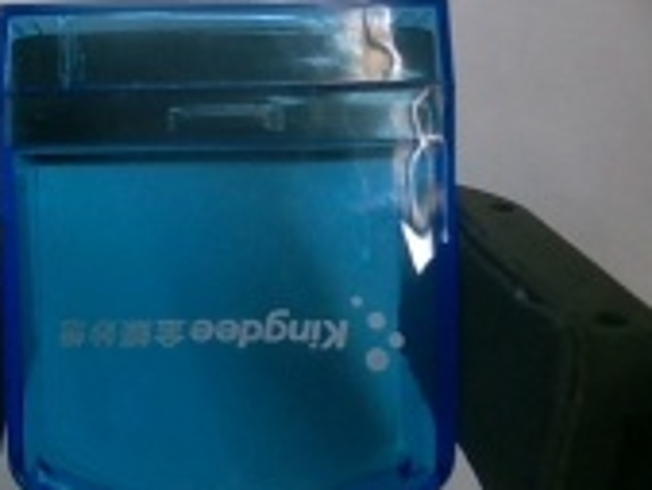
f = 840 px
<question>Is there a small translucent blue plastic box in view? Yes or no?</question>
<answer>Yes.</answer>
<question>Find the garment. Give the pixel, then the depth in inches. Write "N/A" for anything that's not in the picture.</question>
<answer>N/A</answer>
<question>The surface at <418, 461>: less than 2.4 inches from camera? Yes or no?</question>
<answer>No.</answer>
